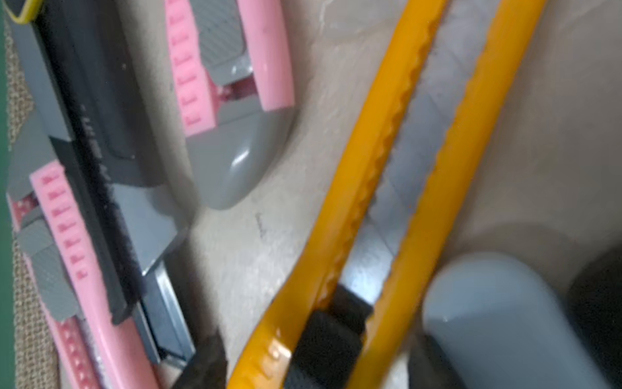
Q: I want to know how far the point at (404, 295) is from the point at (236, 370). Measure in inches. No need to be exact. Leave out the unit.
A: 2
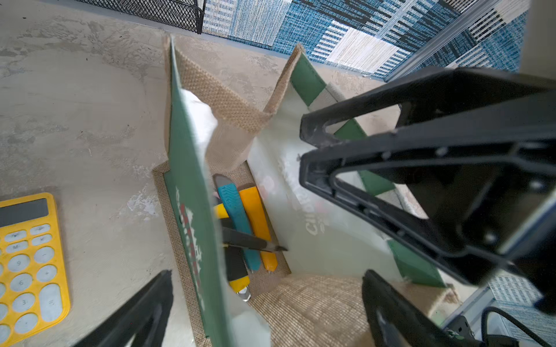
Q: I want to know how far the point at (313, 75) is from the point at (244, 182). Measure in inches. No need to be exact. Leave out the unit.
A: 9
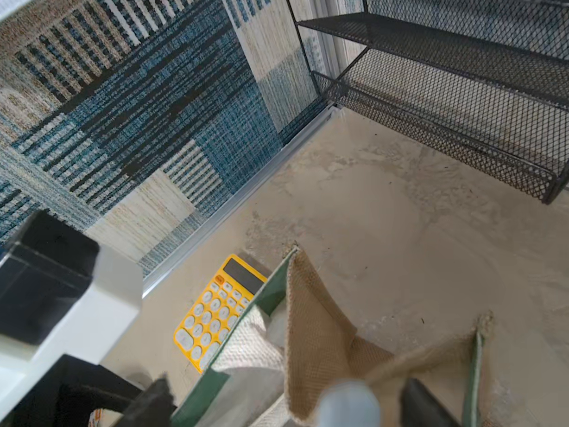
Q: I want to know how far the point at (462, 17) is from the point at (84, 50). Measure in inches. No need to be exact. Leave out the unit.
A: 18
